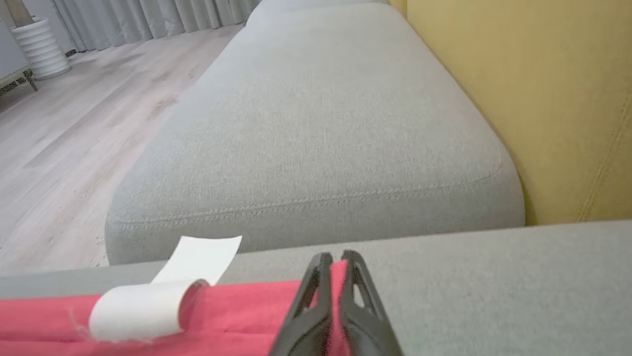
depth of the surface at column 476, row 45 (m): 0.616
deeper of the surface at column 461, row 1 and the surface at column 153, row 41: surface at column 153, row 41
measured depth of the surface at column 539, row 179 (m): 0.419
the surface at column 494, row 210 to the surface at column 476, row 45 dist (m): 0.334
